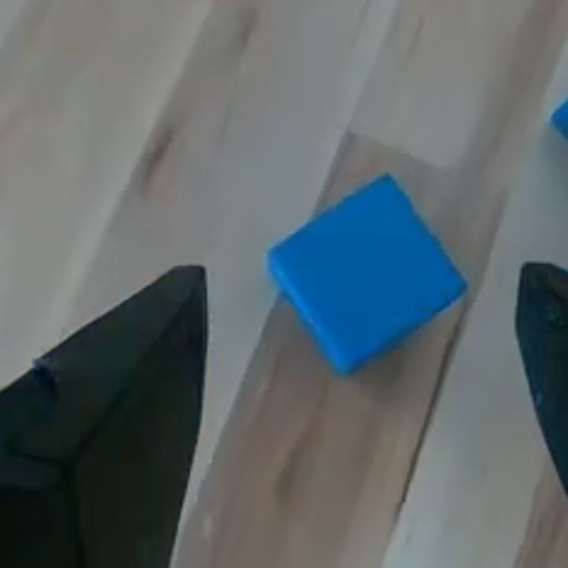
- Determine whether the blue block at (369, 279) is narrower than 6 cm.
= Yes.
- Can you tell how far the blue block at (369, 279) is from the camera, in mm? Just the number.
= 159
